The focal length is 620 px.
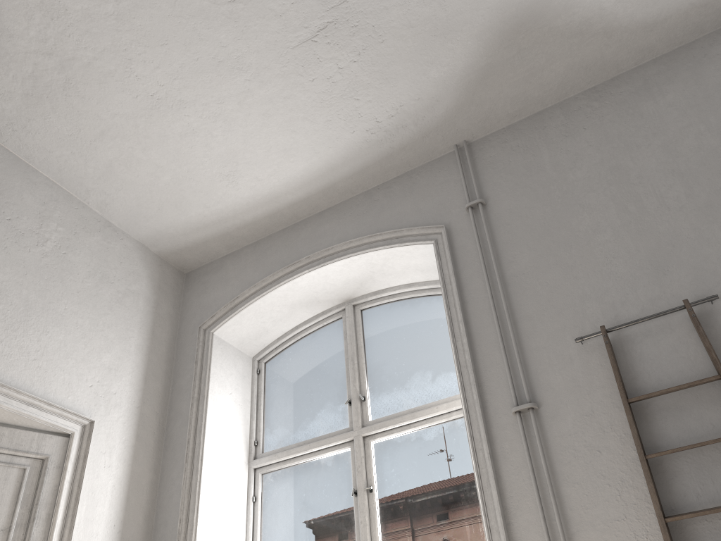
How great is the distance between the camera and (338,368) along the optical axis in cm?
448

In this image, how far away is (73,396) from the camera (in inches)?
148

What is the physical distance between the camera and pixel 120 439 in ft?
13.0

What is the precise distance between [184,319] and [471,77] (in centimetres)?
276

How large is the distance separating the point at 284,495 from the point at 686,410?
2572 mm

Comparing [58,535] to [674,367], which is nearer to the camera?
[674,367]

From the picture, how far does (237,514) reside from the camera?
4123 millimetres

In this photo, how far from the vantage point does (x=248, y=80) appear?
12.1ft

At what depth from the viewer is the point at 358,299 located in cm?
465

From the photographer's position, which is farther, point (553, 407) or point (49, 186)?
point (49, 186)

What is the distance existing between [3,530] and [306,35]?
309 centimetres

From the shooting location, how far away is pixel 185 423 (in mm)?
4266

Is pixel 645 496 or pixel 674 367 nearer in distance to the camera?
pixel 645 496

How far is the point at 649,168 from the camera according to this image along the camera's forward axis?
11.2 feet

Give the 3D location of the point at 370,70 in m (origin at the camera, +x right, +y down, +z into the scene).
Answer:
(0.06, -1.22, 3.70)

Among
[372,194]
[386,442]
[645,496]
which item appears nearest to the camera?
[645,496]

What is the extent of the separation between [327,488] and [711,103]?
10.5 ft

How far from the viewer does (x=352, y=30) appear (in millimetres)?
3485

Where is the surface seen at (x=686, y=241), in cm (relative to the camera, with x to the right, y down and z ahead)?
(162, -17, 309)

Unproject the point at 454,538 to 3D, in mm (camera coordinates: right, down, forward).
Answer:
(522, 1457, 3465)

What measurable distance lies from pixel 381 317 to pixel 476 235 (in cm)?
109

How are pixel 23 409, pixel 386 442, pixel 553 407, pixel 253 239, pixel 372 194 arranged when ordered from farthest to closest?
pixel 253 239 → pixel 372 194 → pixel 386 442 → pixel 23 409 → pixel 553 407

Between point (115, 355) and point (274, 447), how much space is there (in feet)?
4.15
